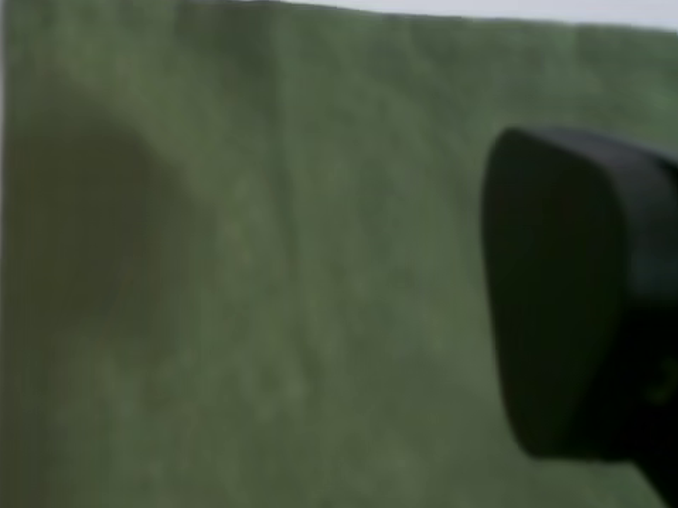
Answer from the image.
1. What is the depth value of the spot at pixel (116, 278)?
about 144 millimeters
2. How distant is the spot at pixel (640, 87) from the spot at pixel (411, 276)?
about 70 millimeters
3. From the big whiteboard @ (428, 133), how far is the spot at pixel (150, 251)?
I don't see a big whiteboard.
